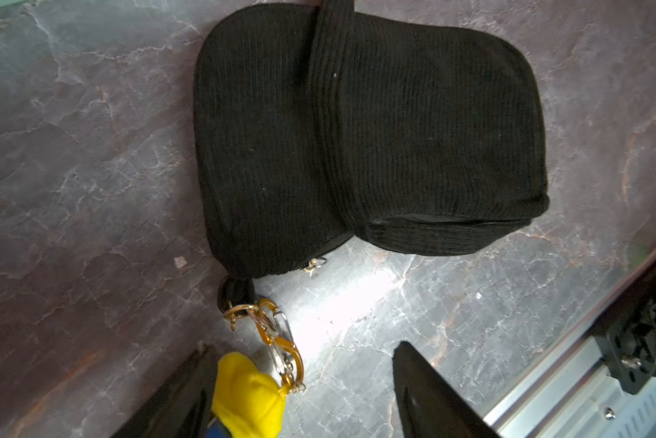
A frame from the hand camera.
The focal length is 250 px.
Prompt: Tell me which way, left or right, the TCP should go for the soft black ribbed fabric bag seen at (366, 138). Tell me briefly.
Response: Right, I think.

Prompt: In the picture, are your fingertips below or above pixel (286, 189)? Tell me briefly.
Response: In the picture, the fingertips are below pixel (286, 189).

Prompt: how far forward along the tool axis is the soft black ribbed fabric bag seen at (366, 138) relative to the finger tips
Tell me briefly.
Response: Roughly 10.5 centimetres ahead of the tips.

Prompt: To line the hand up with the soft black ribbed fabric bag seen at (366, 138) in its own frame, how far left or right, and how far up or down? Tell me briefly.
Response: You'd move 4.1 centimetres to the right and 5.4 centimetres up.

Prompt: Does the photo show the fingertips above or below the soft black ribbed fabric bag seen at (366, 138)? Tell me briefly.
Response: The fingertips appear below the soft black ribbed fabric bag seen at (366, 138) in the photo.

